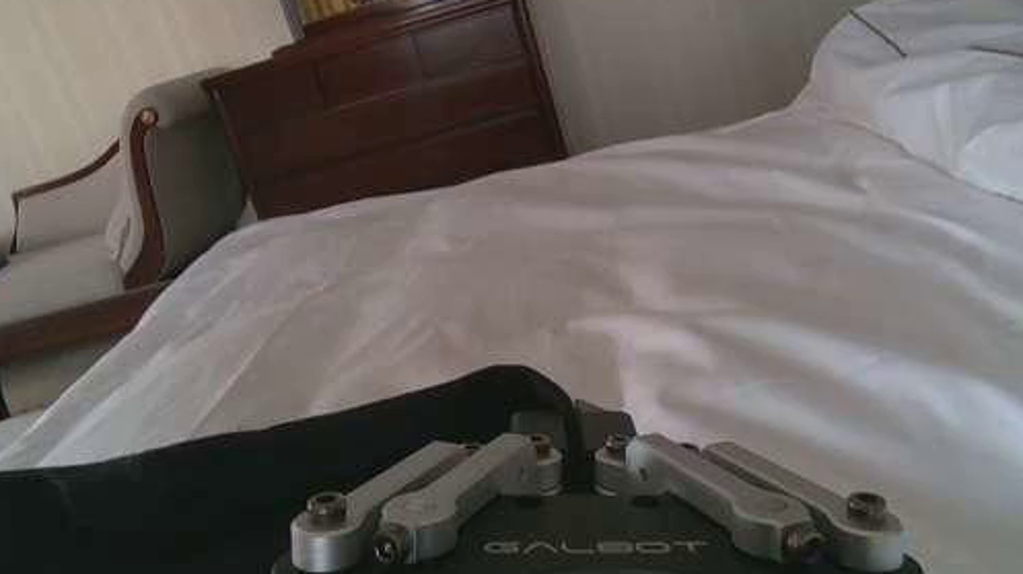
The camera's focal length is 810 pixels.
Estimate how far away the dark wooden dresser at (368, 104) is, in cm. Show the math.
Physical size ≈ 113.2 cm
Edges: (229, 138), (539, 63)
Size in the image = √((539 - 229)² + (138 - 63)²) = 319 px
Depth = focal length × physical size / size in the image = 810 × 113.2 / 319 = 287.4 cm
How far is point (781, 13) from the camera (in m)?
3.105
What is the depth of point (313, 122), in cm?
283.1
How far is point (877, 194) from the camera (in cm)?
81.4
